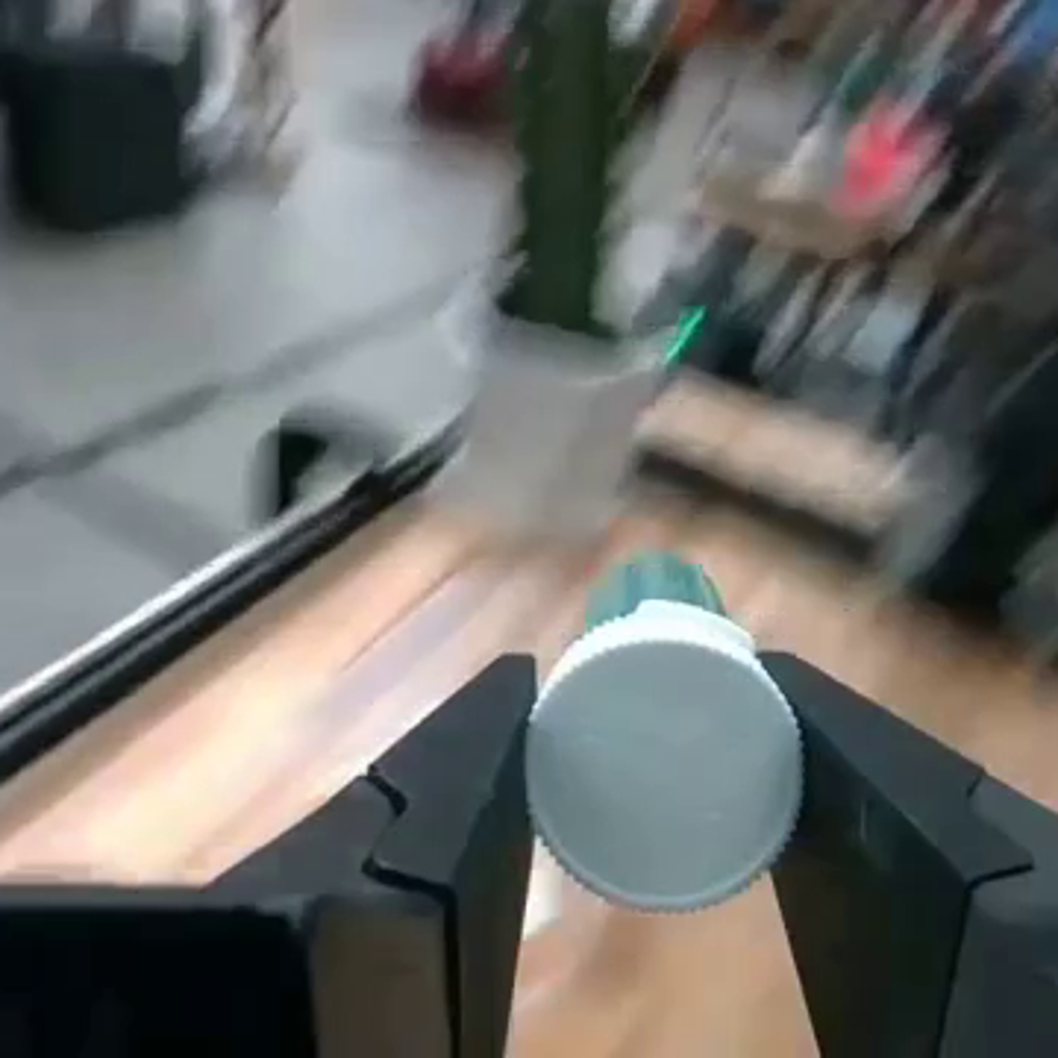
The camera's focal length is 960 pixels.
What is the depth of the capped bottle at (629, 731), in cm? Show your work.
True size: about 2.5 cm
Edge pixels: (527, 731), (797, 731)
Size in pixels = 797 - 527 = 270 px
Distance from the camera = focal length * true size / size in pixels = 960 * 2.5 / 270 = 8.9 cm
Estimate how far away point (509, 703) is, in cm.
8.9
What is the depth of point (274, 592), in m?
0.559
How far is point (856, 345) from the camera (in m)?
2.729
